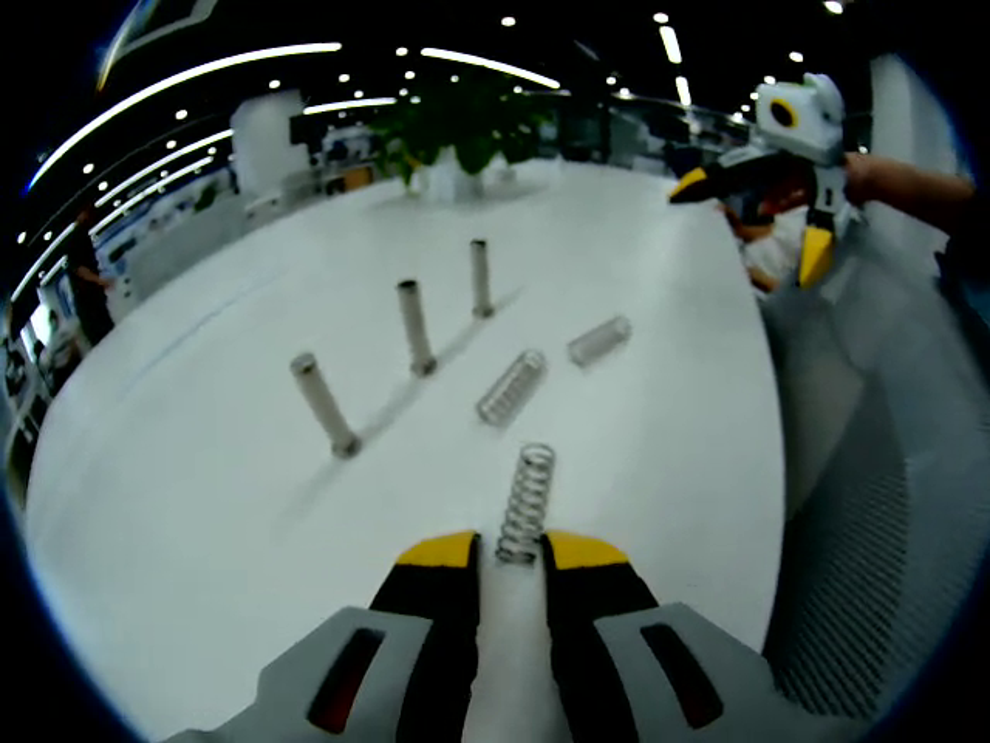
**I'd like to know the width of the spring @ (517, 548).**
around 0.6 inches

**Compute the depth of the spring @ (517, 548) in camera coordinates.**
around 4.5 inches

